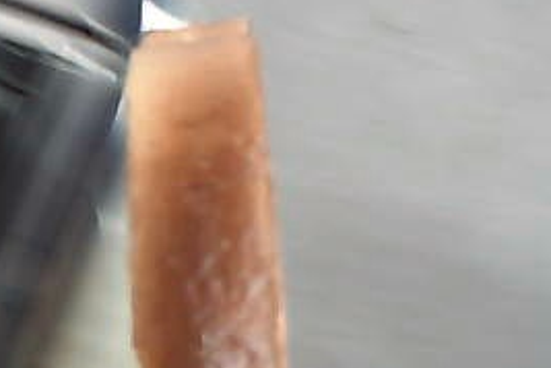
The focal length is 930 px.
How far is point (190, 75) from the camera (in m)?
0.106
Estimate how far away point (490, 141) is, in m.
0.480
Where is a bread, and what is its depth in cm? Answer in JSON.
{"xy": [207, 271], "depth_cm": 10.0}
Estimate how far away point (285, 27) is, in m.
0.509
